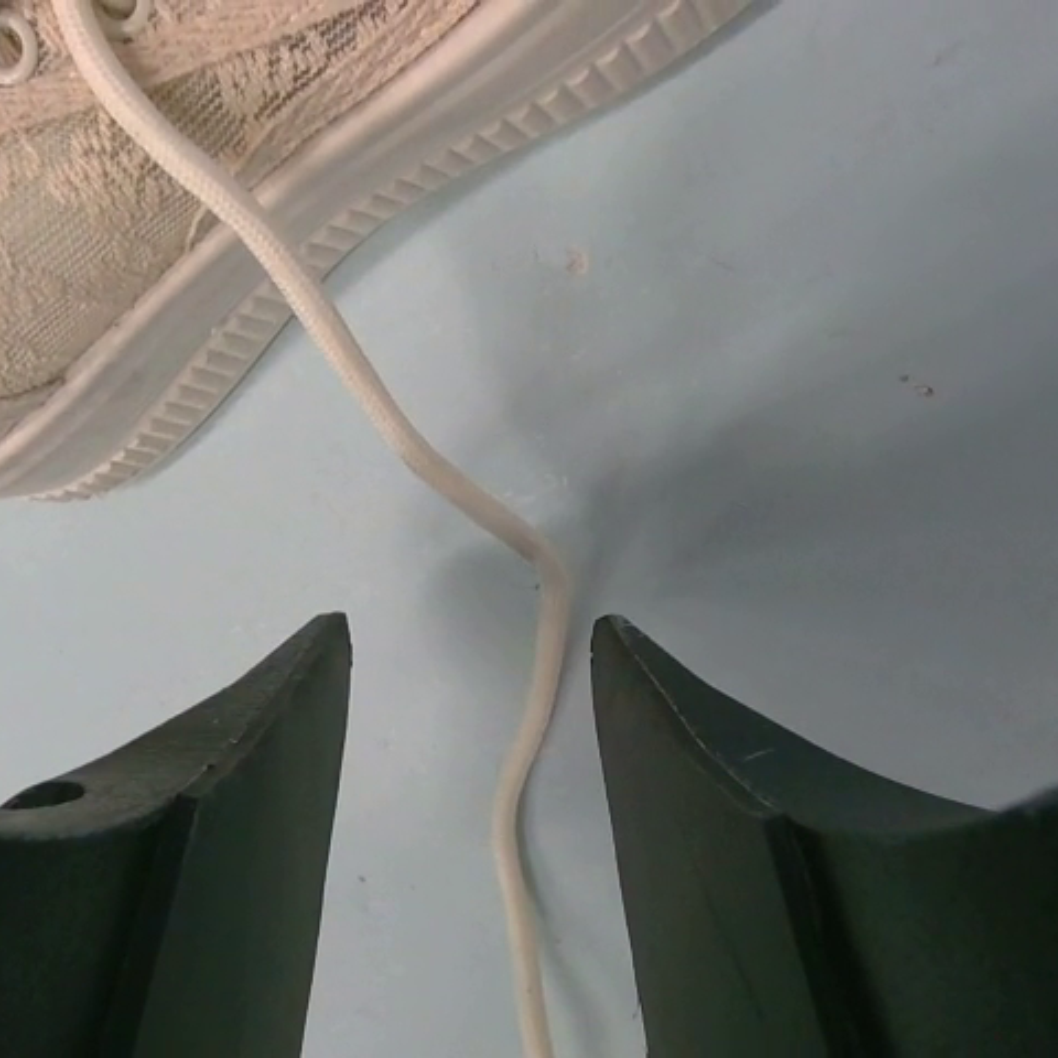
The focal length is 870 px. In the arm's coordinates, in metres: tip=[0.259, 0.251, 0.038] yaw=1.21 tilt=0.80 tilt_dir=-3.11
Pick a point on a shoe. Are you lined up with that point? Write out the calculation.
Shoe: at (16, 314)
Going straight down, the gripper lands at: (512, 600)
Error right in the image ≈ -0.054 m
Error up in the image ≈ 0.052 m
Image right, in the arm's axes = (cos(yaw), sin(yaw)) = (cos(1.21), sin(1.21)) = (0.353, 0.936)
Image up, in the arm's axes = (-sin(yaw), cos(yaw)) = (-0.936, 0.353)
Move = error right × image right + error up × image up = -0.054 × (0.353, 0.936) + 0.052 × (-0.936, 0.353) = (-0.068, -0.032) m
New position = tip + move = (0.259, 0.251) + (-0.068, -0.032) = (0.191, 0.219) m
Distance to move = √((-0.068)² + (-0.032)²) = 0.075 m
Lined up (within 0.02 m)? 0.075 ≥ 0.02, so no
